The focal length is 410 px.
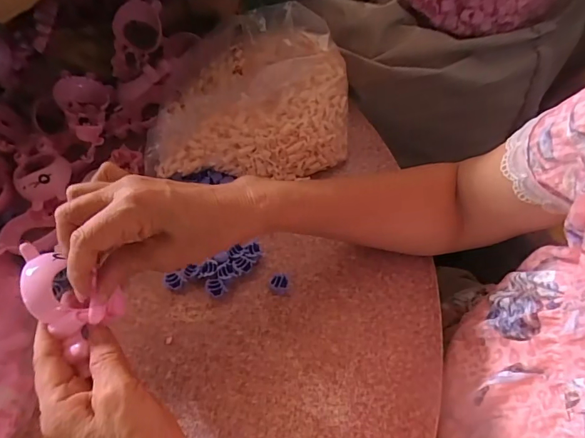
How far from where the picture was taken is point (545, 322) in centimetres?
28.0

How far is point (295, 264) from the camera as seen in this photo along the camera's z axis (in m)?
0.406

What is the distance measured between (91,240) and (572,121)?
320 mm

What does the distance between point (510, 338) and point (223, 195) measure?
0.245 m

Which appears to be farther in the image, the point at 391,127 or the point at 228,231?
the point at 391,127

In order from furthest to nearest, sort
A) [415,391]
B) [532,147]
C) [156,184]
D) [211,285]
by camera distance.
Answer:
[211,285]
[415,391]
[532,147]
[156,184]

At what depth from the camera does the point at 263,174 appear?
455 millimetres

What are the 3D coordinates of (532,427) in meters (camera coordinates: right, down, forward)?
(0.158, 0.137, 0.260)

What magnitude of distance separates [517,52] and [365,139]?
0.862ft

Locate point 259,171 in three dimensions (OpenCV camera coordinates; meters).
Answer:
(-0.037, -0.052, 0.454)

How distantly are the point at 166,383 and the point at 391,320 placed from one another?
0.684 ft

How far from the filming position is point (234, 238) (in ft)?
0.973

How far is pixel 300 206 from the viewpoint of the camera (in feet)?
1.038

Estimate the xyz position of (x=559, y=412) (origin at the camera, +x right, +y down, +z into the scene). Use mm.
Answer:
(167, 121, 248)

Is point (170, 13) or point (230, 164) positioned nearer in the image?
point (230, 164)

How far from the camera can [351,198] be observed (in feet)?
1.123

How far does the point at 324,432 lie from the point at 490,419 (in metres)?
0.129

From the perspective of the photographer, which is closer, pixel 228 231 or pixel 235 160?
pixel 228 231

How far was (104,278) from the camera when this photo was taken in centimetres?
27.0

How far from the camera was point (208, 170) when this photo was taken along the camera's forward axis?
45.8 cm

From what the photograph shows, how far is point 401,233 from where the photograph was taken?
373 mm

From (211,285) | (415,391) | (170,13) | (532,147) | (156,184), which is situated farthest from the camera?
(170,13)

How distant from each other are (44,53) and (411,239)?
1.742 feet
